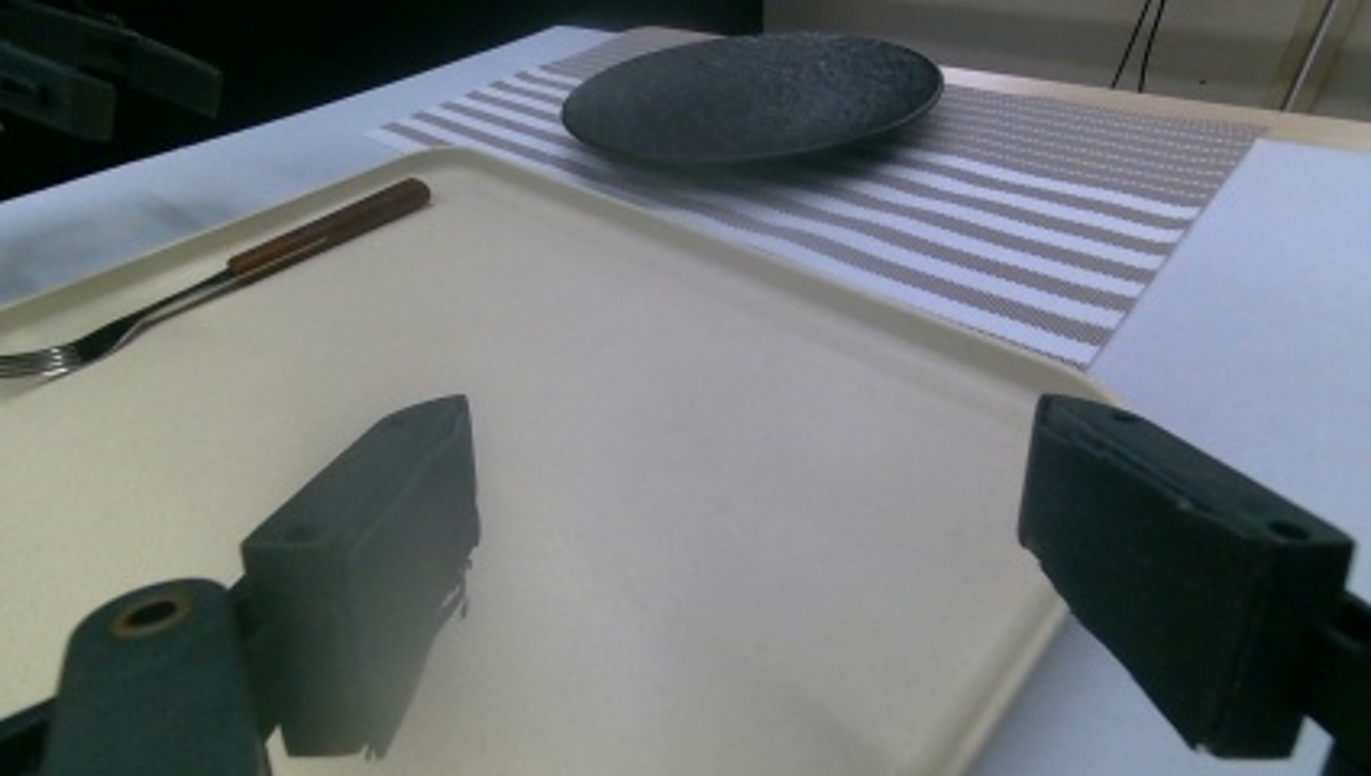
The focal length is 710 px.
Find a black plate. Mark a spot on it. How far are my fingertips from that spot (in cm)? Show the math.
Where the fingertips would meet: pixel (740, 428), depth ≈ 11.2 cm
Black plate: pixel (755, 98), depth ≈ 41.6 cm
Forward = object depth − fingertip depth = 41.6 − 11.2 = 30.4 cm
Right of the fingertips ≈ 3.3 cm
Down from the fingertips ≈ -17.8 cm
Total distance = √(forward² + right² + down²) = √(30.4² + 3.3² + (-17.8)²) = 35.4 cm
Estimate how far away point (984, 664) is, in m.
0.14
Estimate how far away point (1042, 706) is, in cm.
14.2
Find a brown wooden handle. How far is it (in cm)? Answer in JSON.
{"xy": [402, 198], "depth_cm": 35.1}
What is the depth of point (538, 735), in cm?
14.5
